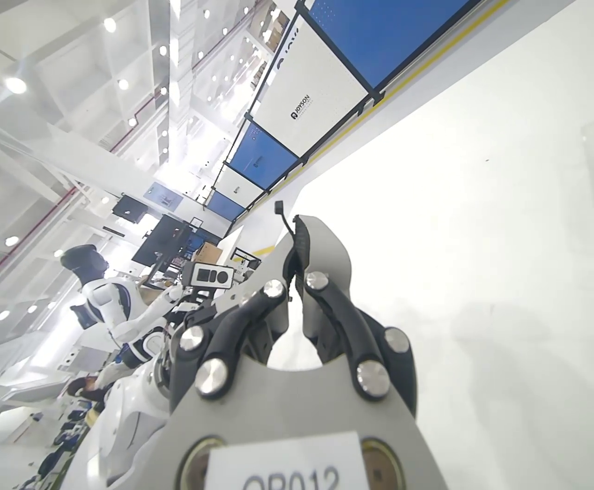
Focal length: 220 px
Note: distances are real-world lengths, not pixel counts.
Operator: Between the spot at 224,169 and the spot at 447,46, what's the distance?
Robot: 3.36 metres
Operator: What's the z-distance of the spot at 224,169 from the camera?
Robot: 3.78 metres
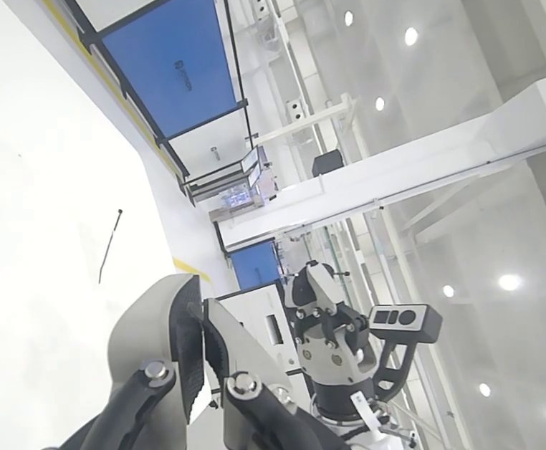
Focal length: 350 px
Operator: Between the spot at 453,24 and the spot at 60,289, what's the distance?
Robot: 4.21 metres
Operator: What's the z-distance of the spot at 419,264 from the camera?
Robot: 4.86 metres
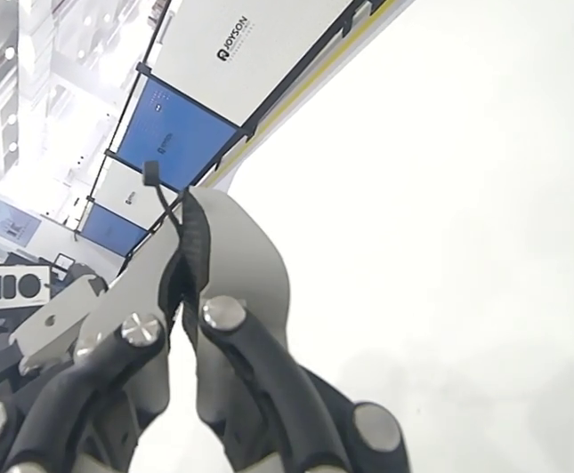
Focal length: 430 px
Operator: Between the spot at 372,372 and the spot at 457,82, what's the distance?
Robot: 0.23 metres
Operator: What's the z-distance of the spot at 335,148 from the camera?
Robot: 0.47 metres
